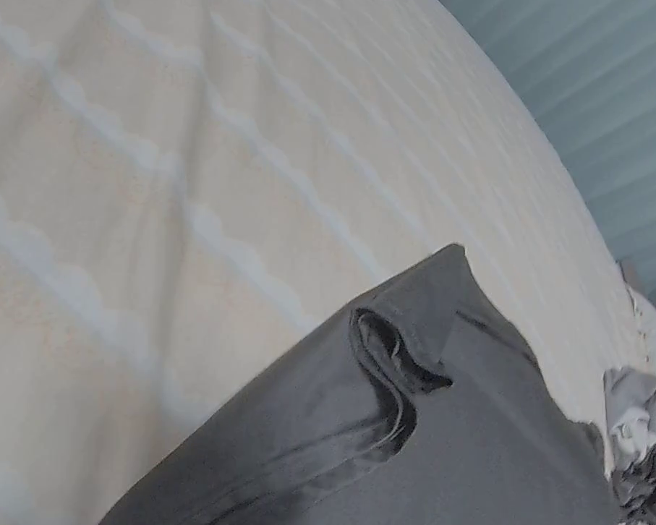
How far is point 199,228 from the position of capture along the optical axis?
0.585 ft

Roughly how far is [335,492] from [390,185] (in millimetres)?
236

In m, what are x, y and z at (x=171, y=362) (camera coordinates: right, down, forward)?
(-0.064, 0.039, 0.141)

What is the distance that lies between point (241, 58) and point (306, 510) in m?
0.291

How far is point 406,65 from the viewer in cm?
48.6

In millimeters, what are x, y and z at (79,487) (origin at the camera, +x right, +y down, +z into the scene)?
(-87, 76, 97)

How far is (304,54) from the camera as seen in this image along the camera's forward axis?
326mm

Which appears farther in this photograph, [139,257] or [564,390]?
[564,390]

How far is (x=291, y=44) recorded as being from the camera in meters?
0.320

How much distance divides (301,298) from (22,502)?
0.525 feet

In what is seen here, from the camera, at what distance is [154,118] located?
19.0cm

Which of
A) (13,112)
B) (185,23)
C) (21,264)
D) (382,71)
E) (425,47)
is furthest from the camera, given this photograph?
(425,47)

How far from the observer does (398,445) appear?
0.645ft

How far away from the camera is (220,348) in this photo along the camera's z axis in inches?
6.24

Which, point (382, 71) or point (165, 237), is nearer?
point (165, 237)

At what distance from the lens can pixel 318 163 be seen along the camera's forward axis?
0.864 feet

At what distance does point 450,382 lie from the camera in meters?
0.230

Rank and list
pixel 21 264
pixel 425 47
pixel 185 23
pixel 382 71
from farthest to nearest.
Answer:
pixel 425 47, pixel 382 71, pixel 185 23, pixel 21 264

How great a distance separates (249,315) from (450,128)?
0.411 m

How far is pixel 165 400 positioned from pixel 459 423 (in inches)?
8.03

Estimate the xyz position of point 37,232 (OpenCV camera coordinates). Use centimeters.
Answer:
(-11.5, -1.9, 12.7)

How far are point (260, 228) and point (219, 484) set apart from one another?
0.431 feet

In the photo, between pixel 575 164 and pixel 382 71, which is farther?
pixel 575 164
